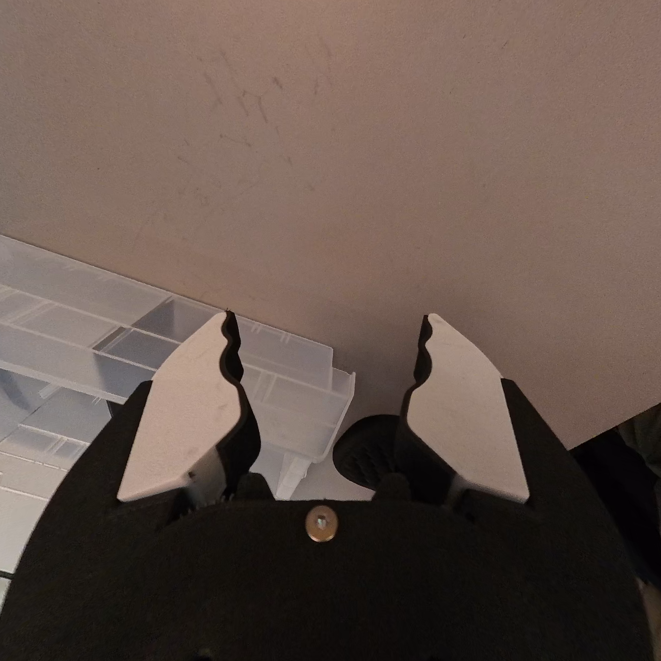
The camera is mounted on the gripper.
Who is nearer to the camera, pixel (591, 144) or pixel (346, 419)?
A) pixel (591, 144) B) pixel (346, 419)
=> A) pixel (591, 144)
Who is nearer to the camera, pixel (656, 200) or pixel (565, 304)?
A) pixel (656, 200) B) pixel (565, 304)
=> A) pixel (656, 200)
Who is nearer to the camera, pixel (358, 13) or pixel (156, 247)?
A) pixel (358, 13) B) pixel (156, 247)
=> A) pixel (358, 13)
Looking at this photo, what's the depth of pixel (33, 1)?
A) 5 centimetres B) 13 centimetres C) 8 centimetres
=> B) 13 centimetres
